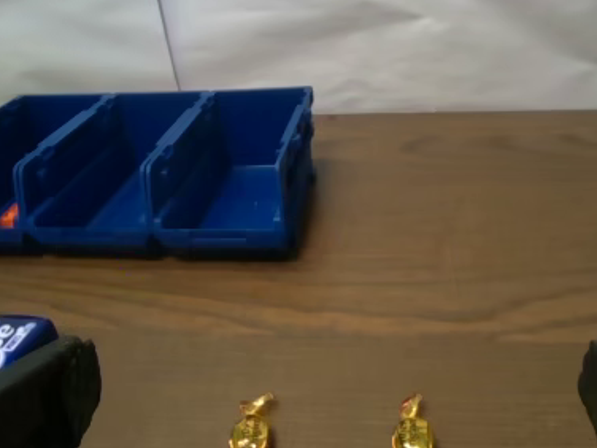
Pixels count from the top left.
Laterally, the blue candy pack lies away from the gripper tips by 19.5 cm left.
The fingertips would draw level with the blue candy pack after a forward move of 14.8 cm.
